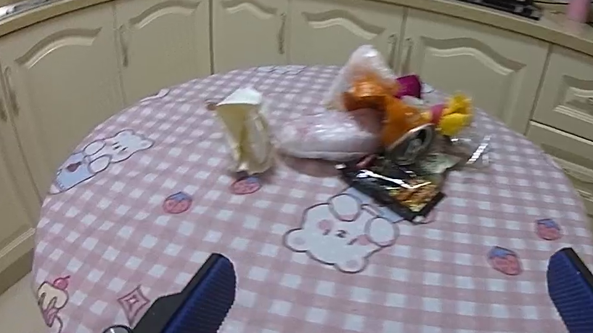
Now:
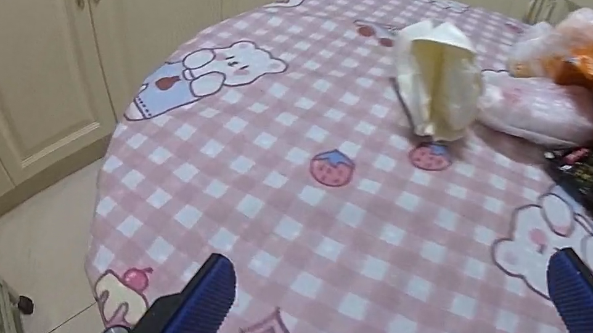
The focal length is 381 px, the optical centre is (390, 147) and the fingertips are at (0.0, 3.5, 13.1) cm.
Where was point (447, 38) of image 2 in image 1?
[241, 99]
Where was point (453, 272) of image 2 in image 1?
[253, 254]
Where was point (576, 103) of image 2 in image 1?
[358, 122]
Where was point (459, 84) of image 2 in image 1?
[252, 129]
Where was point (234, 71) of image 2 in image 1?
[117, 152]
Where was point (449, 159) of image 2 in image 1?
[260, 184]
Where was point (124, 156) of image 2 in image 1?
[50, 216]
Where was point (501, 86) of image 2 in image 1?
[295, 124]
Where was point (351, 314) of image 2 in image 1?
[181, 283]
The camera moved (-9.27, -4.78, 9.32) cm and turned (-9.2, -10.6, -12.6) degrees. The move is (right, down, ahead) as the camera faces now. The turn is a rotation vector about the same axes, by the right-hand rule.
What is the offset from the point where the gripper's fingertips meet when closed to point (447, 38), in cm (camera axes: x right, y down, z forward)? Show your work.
Match in image 1: (241, 99)
Lens distortion: too large to triangulate
Depth by eye ≈ 23.8 cm
Right of the camera ≈ 3.7 cm
Down from the camera ≈ -7.1 cm
Offset = (right, down, depth) − fingertips = (3.7, -7.1, 23.8) − (0.0, 3.5, 13.1) = (3.7, -10.6, 10.7) cm
Between the fingers? no
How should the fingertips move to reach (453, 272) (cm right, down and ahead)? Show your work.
Match in image 1: (253, 254)
Lens distortion: too large to triangulate
Depth by eye ≈ 18.5 cm
Right of the camera ≈ 3.2 cm
Down from the camera ≈ 6.4 cm
Offset = (right, down, depth) − fingertips = (3.2, 6.4, 18.5) − (0.0, 3.5, 13.1) = (3.2, 2.9, 5.4) cm
Between the fingers? no
